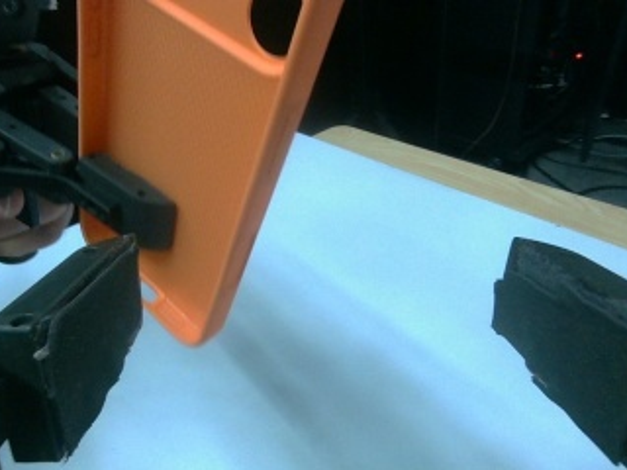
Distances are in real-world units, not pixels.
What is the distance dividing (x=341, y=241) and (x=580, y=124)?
1.885 m

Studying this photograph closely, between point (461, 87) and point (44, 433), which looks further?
point (461, 87)

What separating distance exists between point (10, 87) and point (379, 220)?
0.353 metres

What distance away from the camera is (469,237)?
415 millimetres

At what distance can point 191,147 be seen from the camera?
5.06 inches

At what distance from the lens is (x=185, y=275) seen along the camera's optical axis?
154 mm

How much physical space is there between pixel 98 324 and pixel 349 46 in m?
1.574

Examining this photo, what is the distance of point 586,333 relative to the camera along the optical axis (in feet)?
0.241

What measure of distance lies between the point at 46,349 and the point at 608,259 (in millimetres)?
423

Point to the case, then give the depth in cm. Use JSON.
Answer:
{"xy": [183, 126], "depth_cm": 12.7}

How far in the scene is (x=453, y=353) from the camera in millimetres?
310

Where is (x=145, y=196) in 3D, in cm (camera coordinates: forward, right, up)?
(13.8, -5.6, 1.3)

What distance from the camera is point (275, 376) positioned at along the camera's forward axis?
305 millimetres

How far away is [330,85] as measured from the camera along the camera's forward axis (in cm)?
156.0

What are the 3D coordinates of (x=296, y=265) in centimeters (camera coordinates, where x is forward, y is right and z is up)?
(40.5, -1.7, -2.9)

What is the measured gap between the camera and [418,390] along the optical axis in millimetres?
288

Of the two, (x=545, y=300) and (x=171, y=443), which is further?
(x=171, y=443)

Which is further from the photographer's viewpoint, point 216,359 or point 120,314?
point 216,359
